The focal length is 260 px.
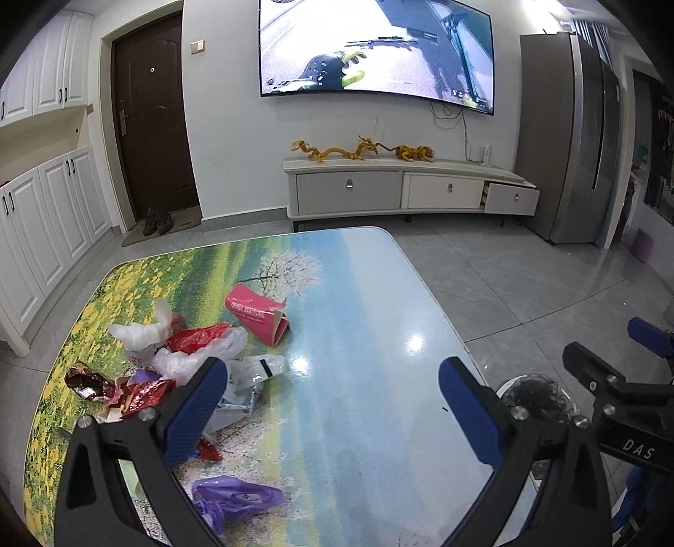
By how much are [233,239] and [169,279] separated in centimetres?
120.9

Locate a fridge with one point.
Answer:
(568, 134)

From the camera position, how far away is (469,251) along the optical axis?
1.317 meters

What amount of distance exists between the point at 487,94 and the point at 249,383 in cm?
204.7

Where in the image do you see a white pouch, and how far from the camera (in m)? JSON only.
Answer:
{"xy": [257, 370], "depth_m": 0.209}

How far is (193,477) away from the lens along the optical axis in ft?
0.472

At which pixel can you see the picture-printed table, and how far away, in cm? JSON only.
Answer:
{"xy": [358, 316], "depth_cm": 29.7}

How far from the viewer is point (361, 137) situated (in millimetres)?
1327

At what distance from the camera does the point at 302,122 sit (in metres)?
1.282

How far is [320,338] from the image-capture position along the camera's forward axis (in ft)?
0.890

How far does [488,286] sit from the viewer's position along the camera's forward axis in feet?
3.480

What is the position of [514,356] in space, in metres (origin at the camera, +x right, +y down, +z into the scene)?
(0.648, 0.262, 0.737)

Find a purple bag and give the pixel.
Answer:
(239, 498)

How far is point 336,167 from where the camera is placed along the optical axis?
1222mm

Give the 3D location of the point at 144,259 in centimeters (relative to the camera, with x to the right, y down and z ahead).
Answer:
(-38.4, -4.8, 42.2)

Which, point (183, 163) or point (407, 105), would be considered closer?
point (407, 105)

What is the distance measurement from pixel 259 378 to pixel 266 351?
53mm

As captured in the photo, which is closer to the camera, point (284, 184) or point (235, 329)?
point (235, 329)

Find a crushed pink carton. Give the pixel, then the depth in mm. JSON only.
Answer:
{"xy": [257, 314], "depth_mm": 256}

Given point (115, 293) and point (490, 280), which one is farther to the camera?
point (490, 280)

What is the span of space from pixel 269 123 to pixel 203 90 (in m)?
0.479

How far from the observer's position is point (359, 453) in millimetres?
172

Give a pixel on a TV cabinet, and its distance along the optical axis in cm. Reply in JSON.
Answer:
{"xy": [400, 189], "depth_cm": 135.5}
